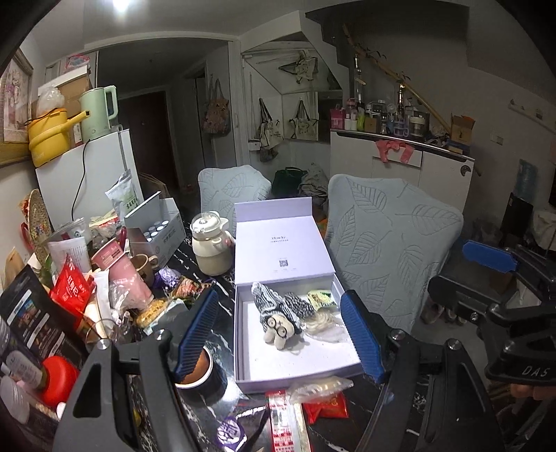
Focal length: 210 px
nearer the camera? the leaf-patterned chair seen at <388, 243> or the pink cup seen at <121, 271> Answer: The pink cup.
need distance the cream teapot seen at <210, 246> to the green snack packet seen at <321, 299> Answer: 11.4 inches.
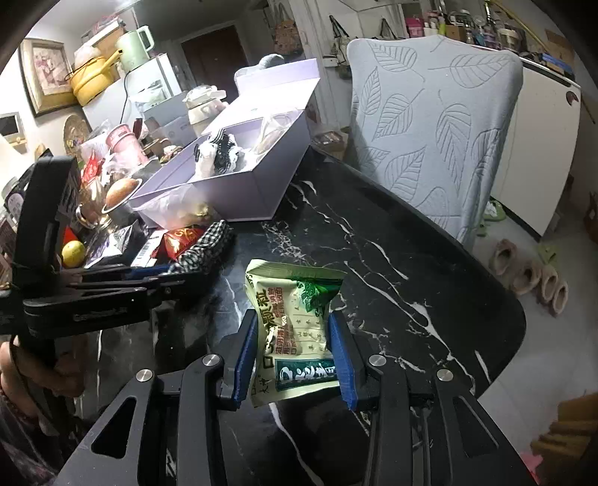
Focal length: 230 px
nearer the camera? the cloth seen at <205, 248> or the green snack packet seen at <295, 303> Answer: The green snack packet.
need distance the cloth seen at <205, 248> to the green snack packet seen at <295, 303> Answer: 4.8 inches.
